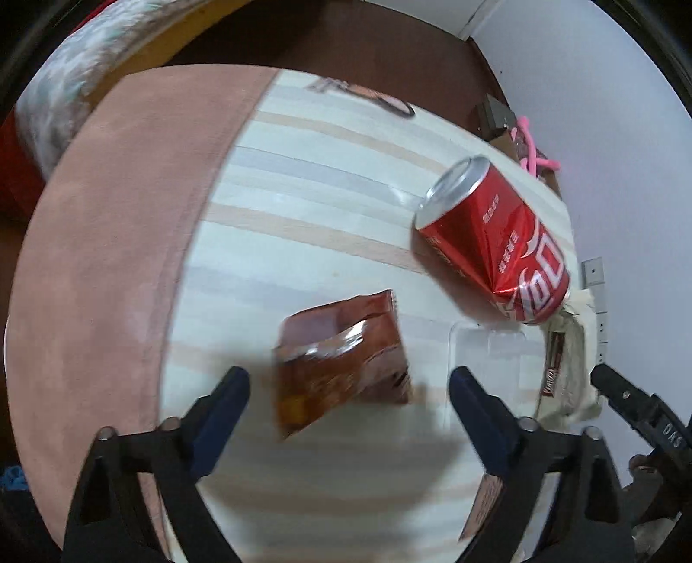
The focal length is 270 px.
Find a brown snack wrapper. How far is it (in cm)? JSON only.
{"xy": [341, 355], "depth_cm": 10.8}
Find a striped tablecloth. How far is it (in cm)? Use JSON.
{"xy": [302, 208], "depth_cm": 15.2}
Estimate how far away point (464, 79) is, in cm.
101.7
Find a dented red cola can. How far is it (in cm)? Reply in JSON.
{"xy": [497, 242], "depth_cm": 12.8}
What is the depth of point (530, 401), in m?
0.176
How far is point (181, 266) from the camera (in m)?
0.127
